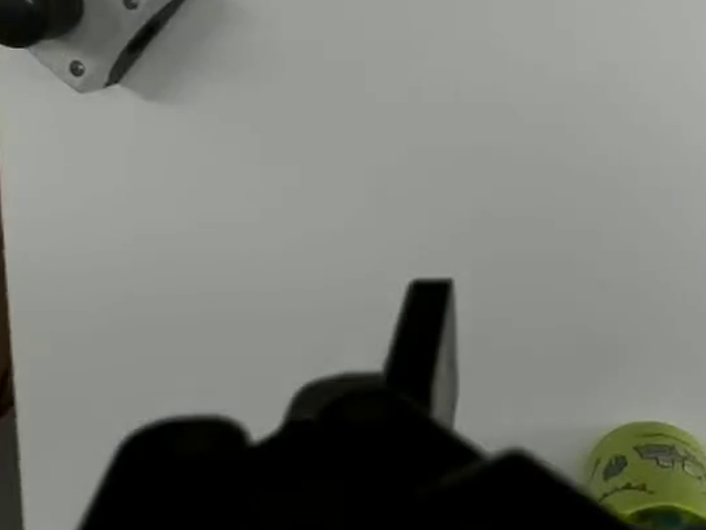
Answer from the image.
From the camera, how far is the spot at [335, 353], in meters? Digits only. 0.629
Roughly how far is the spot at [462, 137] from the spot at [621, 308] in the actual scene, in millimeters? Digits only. 144
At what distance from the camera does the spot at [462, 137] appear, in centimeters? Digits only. 56.4
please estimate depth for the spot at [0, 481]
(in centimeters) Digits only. 120.2
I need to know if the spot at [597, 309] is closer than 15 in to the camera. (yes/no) no
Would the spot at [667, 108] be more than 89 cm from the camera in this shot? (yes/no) no
